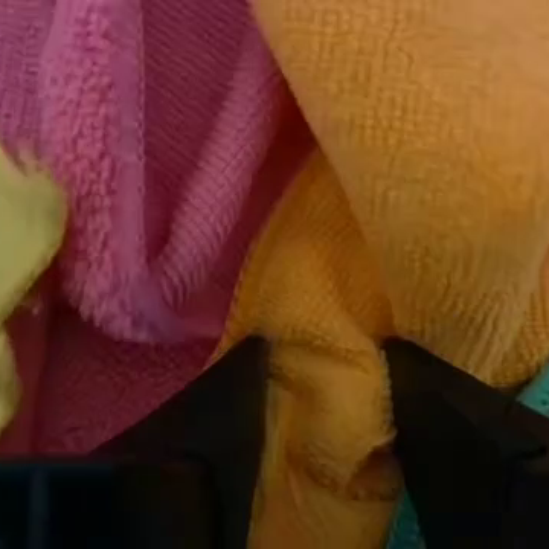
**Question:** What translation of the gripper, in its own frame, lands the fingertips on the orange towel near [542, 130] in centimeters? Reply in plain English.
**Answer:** 3.4cm to the right, 5.1cm up and 0.7cm back in the gripper frame.

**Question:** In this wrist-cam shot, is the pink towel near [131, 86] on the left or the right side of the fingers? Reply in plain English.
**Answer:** left

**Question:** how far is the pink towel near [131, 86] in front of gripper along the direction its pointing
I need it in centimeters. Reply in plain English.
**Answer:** Looks like 0.8cm.

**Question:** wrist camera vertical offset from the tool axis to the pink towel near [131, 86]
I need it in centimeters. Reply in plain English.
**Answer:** That's 5.8cm up, gripper frame.

